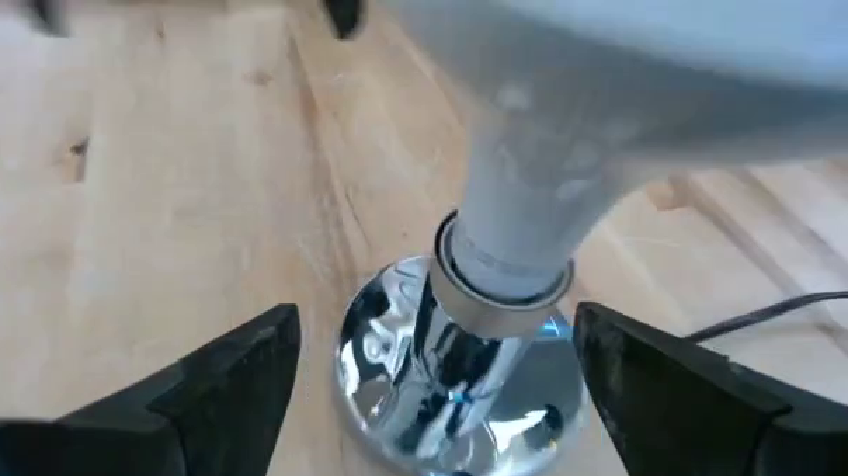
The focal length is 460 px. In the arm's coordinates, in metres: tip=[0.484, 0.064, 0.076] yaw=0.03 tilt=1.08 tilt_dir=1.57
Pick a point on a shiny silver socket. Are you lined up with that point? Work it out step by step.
Shiny silver socket: pixel (462, 400)
Where the gripper would land if lowered straight down: (420, 425)
Gap right in the image ≈ 0.015 m
Gap up in the image ≈ 0.008 m
Image right, in the arm's axes = (cos(yaw), sin(yaw)) = (cos(0.03), sin(0.03)) = (1.000, 0.030)
Image up, in the arm's axes = (-sin(yaw), cos(yaw)) = (-0.030, 1.000)
Move = gap right × image right + gap up × image up = 0.015 × (1.000, 0.030) + 0.008 × (-0.030, 1.000) = (0.015, 0.008) m
New position = tip + move = (0.484, 0.064) + (0.015, 0.008) = (0.499, 0.072) m
Distance to move = √(0.015² + 0.008²) = 0.017 m
Lined up (within 0.02 m)? 0.017 < 0.02, so yes
